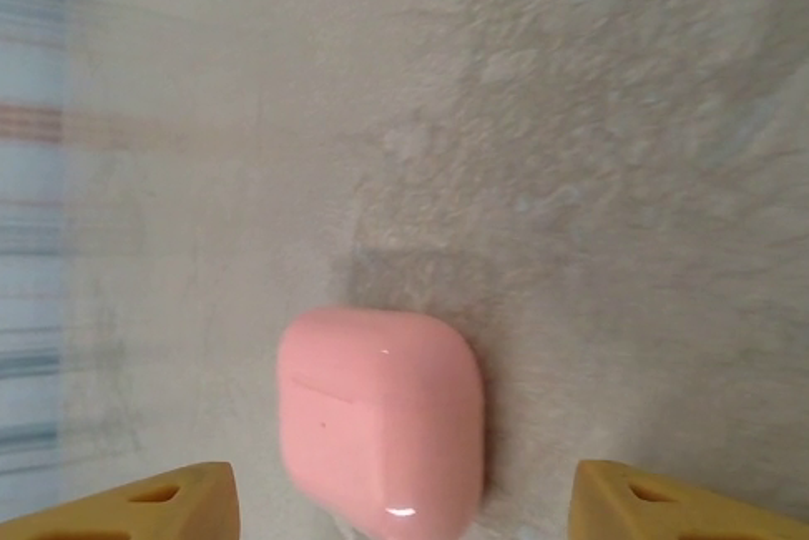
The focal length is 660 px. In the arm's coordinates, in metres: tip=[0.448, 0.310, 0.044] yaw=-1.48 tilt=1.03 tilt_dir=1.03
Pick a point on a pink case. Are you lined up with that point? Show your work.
Pink case: pixel (381, 386)
Going straight down, the gripper lands at: (548, 462)
Error right in the image ≈ -0.021 m
Error up in the image ≈ 0.013 m
Image right, in the arm's axes = (cos(yaw), sin(yaw)) = (cos(-1.48), sin(-1.48)) = (0.091, -0.996)
Image up, in the arm's axes = (-sin(yaw), cos(yaw)) = (0.996, 0.091)
Move = error right · image right + error up · image up = -0.021 · (0.091, -0.996) + 0.013 · (0.996, 0.091) = (0.011, 0.022) m
New position = tip + move = (0.448, 0.310) + (0.011, 0.022) = (0.459, 0.332) m
Distance to move = √(0.011² + 0.022²) = 0.025 m
Lined up (within 0.02 m)? 0.025 ≥ 0.02, so no
